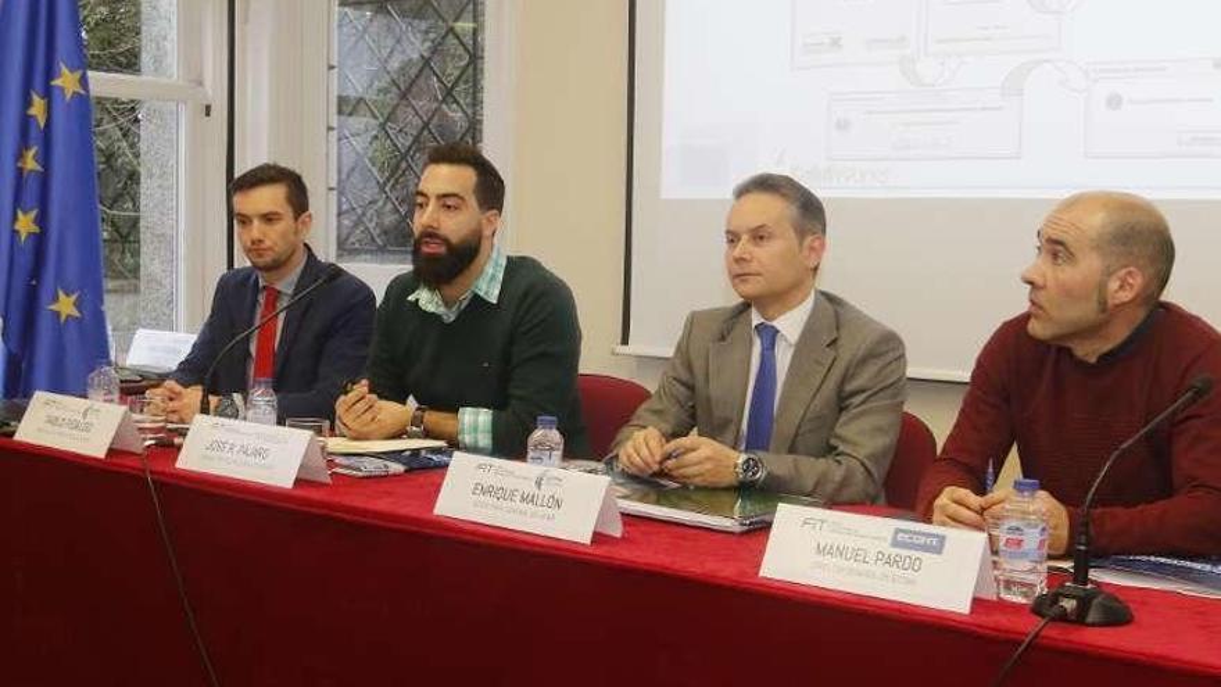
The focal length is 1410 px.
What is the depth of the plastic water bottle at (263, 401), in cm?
274.8
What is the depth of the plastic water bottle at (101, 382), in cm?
287.9
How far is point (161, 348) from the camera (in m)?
4.641
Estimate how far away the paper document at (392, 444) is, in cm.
266.0
